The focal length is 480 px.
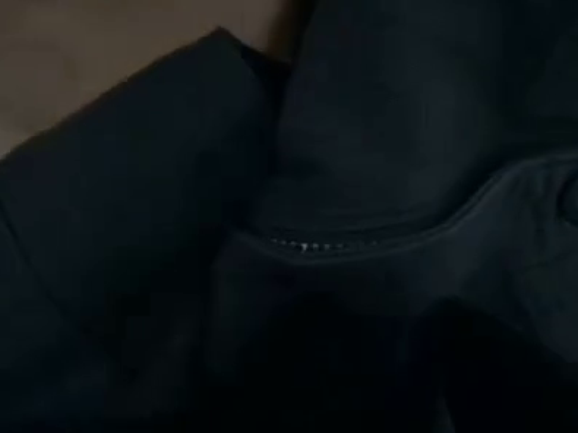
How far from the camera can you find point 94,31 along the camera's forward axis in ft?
0.549

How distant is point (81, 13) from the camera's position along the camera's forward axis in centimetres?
16.7

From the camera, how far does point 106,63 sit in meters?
0.168

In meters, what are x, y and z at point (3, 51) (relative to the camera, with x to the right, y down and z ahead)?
(-0.088, -0.051, 0.159)

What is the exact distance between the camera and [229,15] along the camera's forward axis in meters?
0.183

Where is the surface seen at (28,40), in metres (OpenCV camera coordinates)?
(-0.082, -0.056, 0.162)

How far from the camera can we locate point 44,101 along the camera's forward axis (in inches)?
6.35

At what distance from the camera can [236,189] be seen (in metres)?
0.132

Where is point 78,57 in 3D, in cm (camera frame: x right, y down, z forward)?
(-6.8, -5.2, 16.5)

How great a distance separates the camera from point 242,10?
0.605 feet

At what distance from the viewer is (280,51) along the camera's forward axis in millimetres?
189

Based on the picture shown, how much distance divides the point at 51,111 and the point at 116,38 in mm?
33

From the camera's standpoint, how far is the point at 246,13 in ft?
0.606
